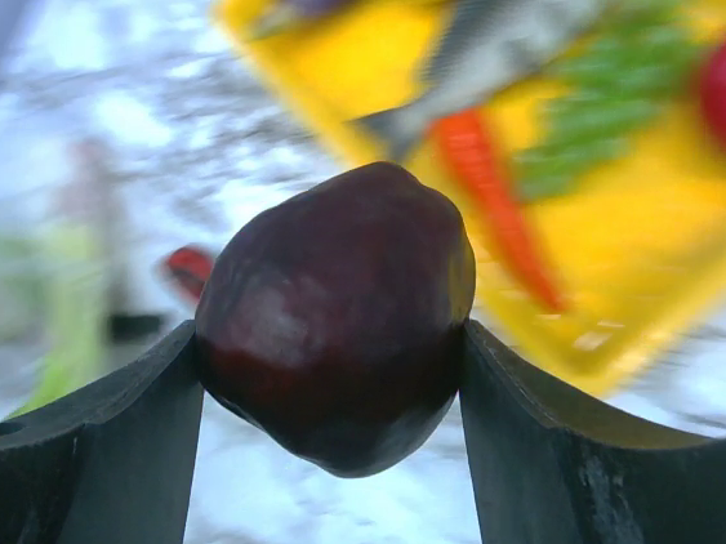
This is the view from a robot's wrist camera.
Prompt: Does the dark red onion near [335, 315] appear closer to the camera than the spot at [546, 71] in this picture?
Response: Yes.

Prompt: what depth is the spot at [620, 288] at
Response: Approximately 30.4 centimetres.

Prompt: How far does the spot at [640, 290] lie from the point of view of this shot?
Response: I'd say 30.0 centimetres.

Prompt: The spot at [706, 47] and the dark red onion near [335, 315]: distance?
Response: The distance is about 32.1 centimetres.

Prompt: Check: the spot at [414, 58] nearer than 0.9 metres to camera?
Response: Yes.

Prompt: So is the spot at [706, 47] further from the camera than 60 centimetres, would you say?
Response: No.

